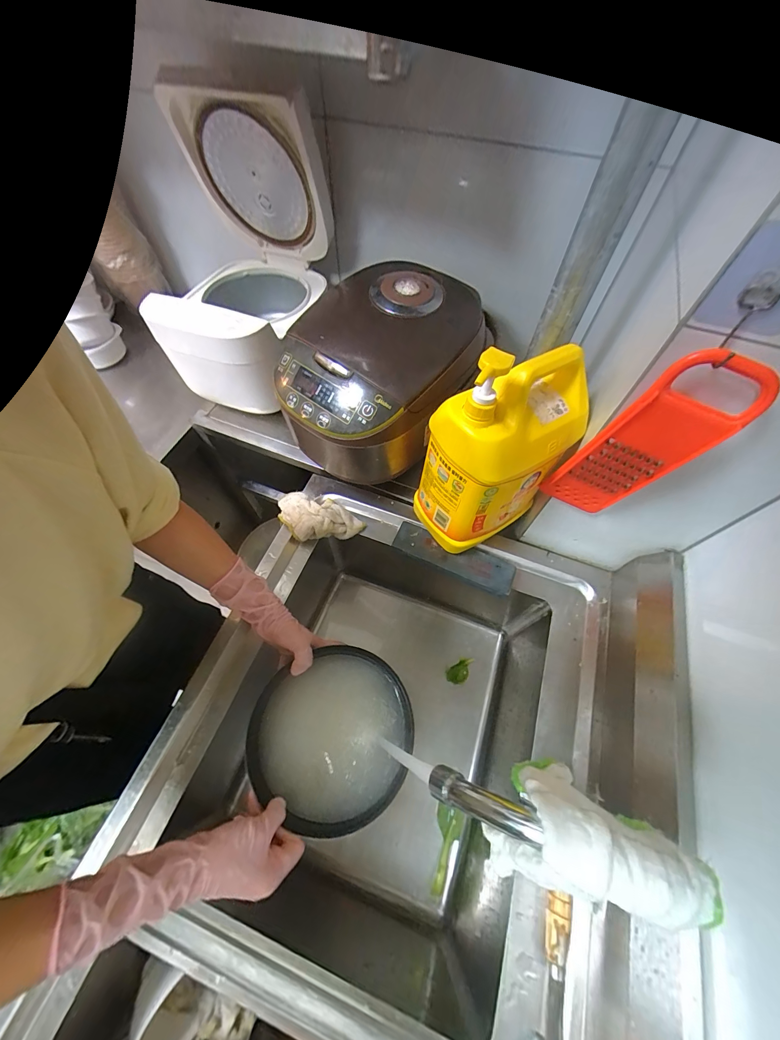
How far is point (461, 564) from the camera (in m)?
0.568
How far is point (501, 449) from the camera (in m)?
0.407
